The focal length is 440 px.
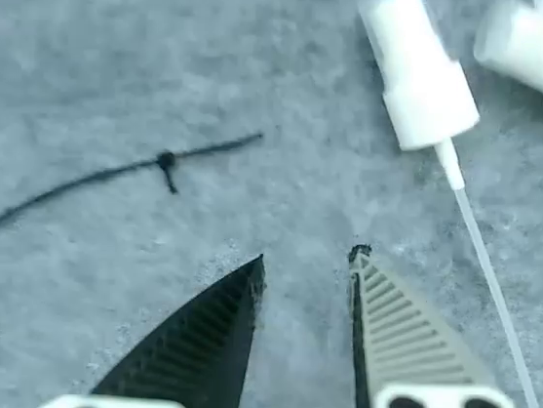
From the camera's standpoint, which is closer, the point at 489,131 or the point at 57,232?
the point at 489,131

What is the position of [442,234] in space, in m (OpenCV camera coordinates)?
(0.058, 0.010, 0.147)

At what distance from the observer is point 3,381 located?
0.666ft

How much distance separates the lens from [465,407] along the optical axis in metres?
0.074

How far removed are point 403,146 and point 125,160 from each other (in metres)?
0.093

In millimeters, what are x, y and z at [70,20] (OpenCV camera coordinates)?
(-62, -57, 139)

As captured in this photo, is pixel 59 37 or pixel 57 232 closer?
pixel 59 37

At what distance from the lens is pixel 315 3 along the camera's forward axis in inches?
5.01

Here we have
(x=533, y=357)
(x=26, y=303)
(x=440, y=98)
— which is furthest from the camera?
(x=26, y=303)

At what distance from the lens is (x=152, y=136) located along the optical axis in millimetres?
150

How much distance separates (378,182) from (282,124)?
0.037 m

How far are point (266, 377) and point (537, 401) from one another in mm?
106

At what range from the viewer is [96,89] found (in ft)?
0.482

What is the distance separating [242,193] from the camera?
6.03 inches

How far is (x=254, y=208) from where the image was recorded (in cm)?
15.5

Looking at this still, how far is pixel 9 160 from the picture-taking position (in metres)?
0.162

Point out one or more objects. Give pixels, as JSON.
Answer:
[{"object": "thin black tie", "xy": [165, 159]}]

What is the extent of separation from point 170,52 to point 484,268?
126 millimetres
